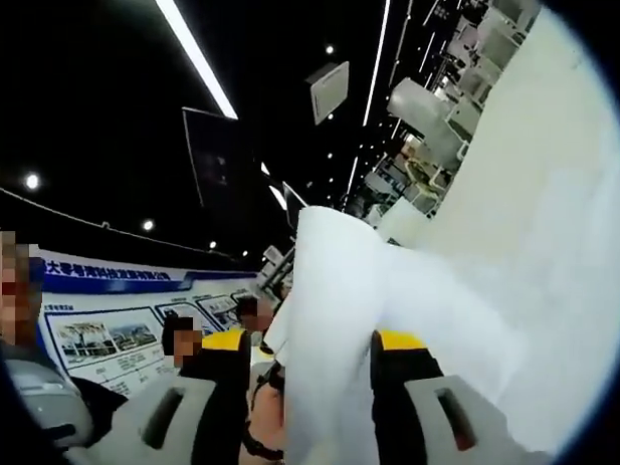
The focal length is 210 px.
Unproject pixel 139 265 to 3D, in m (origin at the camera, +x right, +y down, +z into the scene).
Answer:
(-2.048, 0.385, 1.902)

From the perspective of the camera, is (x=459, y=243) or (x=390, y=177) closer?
(x=459, y=243)

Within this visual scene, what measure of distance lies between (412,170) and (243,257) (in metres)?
4.14

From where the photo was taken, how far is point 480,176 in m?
0.29

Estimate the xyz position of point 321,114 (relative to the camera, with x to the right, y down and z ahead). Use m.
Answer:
(0.180, -1.931, 3.088)

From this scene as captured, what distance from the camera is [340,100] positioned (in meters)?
3.21

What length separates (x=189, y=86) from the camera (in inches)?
58.59

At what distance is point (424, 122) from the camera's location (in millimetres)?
5159

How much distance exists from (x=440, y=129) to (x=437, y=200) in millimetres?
774

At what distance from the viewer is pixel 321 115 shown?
3.10 meters

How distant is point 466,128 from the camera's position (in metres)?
2.32

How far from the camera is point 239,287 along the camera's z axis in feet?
13.02

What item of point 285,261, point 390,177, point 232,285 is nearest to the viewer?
point 232,285

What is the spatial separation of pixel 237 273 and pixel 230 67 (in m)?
4.10

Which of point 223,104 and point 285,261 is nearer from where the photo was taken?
point 223,104

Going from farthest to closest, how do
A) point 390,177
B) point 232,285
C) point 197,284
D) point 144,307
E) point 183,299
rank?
1. point 390,177
2. point 232,285
3. point 197,284
4. point 183,299
5. point 144,307

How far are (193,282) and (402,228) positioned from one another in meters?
2.84

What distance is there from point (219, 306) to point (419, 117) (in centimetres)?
701.7

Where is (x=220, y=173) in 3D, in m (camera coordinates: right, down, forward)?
(-0.350, -0.234, 0.755)

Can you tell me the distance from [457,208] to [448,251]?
0.13 metres

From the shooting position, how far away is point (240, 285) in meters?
4.15

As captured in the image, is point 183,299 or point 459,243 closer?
point 459,243

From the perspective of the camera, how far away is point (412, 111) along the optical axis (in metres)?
5.21
